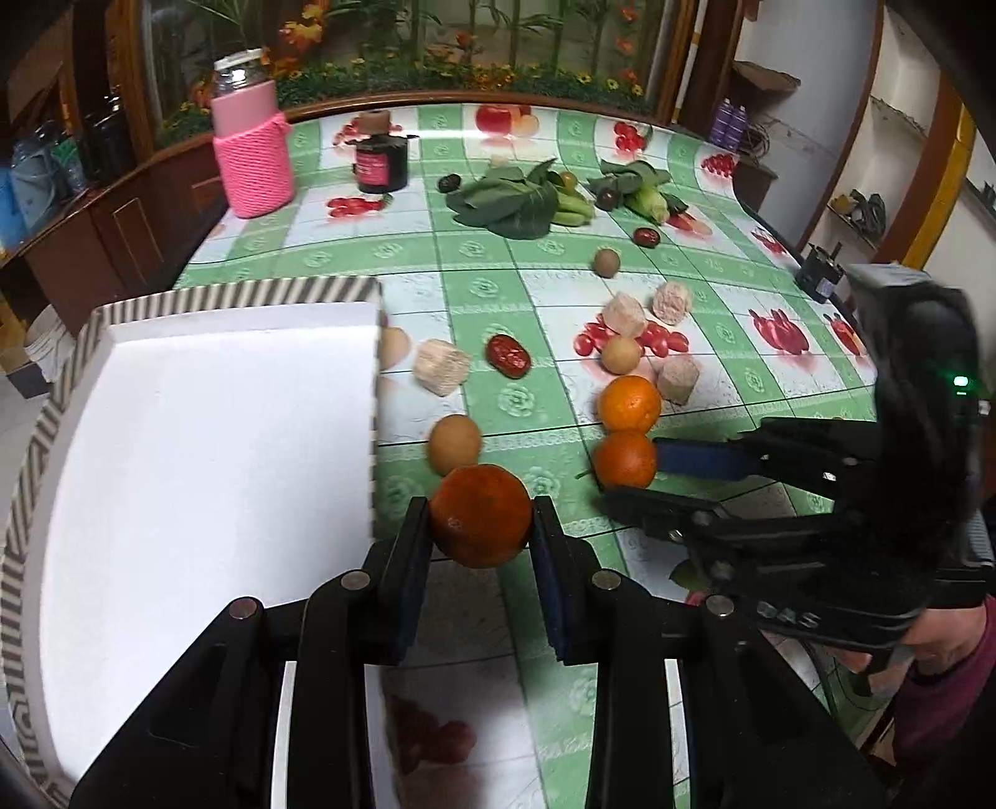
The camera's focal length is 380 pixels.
Operator: For this photo, is the red date @ <503, 349> or the pale round fruit @ <454, 439> closer to the camera?
Robot: The pale round fruit.
Operator: How much is the width of the big orange @ <479, 509>? A rough figure will do.
Robot: 29 millimeters.
